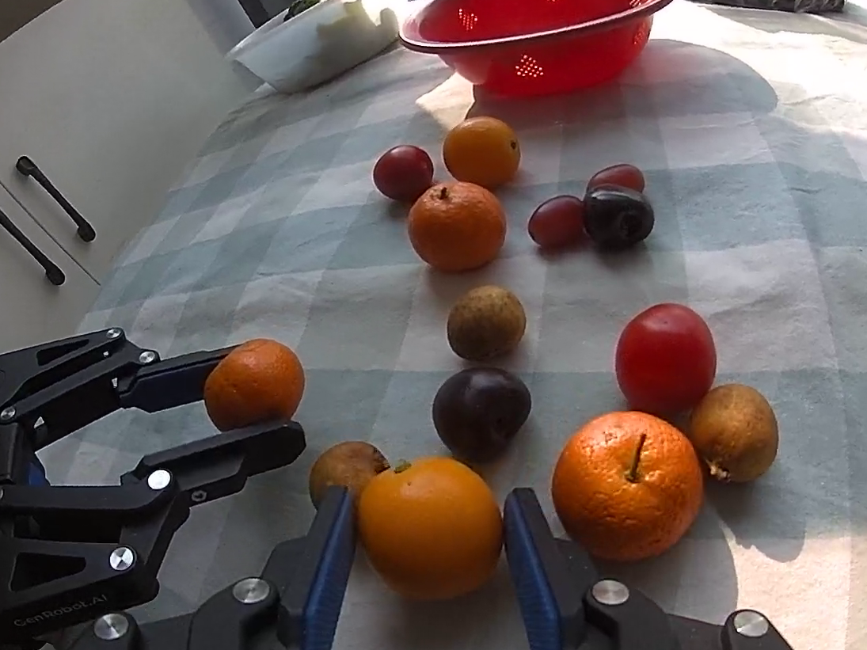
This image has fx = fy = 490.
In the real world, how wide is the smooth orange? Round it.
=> 4 centimetres
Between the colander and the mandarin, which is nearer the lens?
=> the mandarin
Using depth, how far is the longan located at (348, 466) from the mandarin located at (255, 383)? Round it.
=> 4 centimetres
